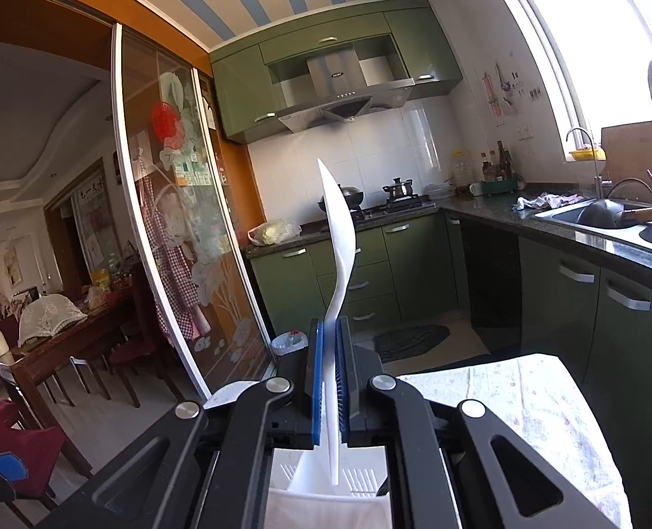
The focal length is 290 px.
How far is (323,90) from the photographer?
68.43 inches

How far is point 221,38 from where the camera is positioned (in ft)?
5.023

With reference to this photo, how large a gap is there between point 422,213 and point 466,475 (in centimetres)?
172.4

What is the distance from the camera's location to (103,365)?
2.174m

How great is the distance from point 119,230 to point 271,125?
82.01 inches

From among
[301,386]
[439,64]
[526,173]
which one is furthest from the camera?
[439,64]

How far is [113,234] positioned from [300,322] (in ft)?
7.869

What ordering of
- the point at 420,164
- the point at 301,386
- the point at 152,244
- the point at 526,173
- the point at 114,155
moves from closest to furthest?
1. the point at 301,386
2. the point at 152,244
3. the point at 526,173
4. the point at 420,164
5. the point at 114,155

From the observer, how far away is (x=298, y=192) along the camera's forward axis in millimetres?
2238

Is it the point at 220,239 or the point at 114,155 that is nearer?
the point at 220,239

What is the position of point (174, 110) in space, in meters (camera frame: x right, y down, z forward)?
(-0.833, -0.844, 1.267)

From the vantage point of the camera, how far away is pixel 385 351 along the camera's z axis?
1.735m

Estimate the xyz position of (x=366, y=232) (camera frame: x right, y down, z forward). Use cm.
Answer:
(24.1, -18.9, 171.5)

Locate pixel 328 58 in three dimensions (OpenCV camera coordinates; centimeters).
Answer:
(1.9, -145.9, 166.9)

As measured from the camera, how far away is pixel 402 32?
148.6 centimetres

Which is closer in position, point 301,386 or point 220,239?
point 301,386

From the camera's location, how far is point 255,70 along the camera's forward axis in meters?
1.678

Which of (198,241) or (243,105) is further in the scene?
(243,105)

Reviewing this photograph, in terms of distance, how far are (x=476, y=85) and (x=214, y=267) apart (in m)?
2.025

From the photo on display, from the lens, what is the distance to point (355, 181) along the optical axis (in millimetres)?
2169

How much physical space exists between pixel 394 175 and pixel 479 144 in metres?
0.721

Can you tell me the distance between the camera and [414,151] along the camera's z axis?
2072 millimetres

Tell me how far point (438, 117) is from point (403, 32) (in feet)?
2.474
